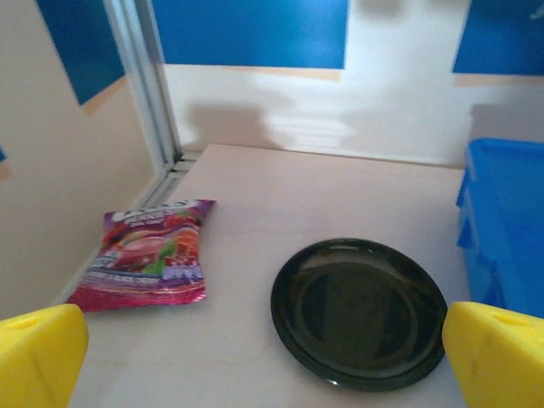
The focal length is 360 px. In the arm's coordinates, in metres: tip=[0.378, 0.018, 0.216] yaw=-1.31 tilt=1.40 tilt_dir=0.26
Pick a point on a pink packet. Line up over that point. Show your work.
Pink packet: pixel (145, 264)
Spot straight below the gripper: below the picture
Error right in the picture ~ -0.117 m
Error up in the picture ~ 0.173 m
Picture right, in the arm's axes = (cos(yaw), sin(yaw)) = (cos(-1.31), sin(-1.31)) = (0.258, -0.966)
Picture up, in the arm's axes = (-sin(yaw), cos(yaw)) = (0.966, 0.258)
Move = error right * picture right + error up * picture up = -0.117 * (0.258, -0.966) + 0.173 * (0.966, 0.258) = (0.137, 0.158) m
New position = tip + move = (0.378, 0.018) + (0.137, 0.158) = (0.515, 0.176) m
Distance to move = sqrt(0.137**2 + 0.158**2) = 0.209 m
Lined up before moving (within 0.02 m)? 0.209 >= 0.02, so no
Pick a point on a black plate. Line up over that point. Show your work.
Black plate: pixel (359, 311)
Spot straight below the gripper: below the picture
Error right in the picture ~ 0.076 m
Error up in the picture ~ 0.138 m
Picture right, in the arm's axes = (cos(yaw), sin(yaw)) = (cos(-1.31), sin(-1.31)) = (0.258, -0.966)
Picture up, in the arm's axes = (-sin(yaw), cos(yaw)) = (0.966, 0.258)
Move = error right * picture right + error up * picture up = 0.076 * (0.258, -0.966) + 0.138 * (0.966, 0.258) = (0.153, -0.038) m
New position = tip + move = (0.378, 0.018) + (0.153, -0.038) = (0.531, -0.020) m
Distance to move = sqrt(0.153**2 + (-0.038)**2) = 0.158 m
Lined up before moving (within 0.02 m)? 0.158 >= 0.02, so no
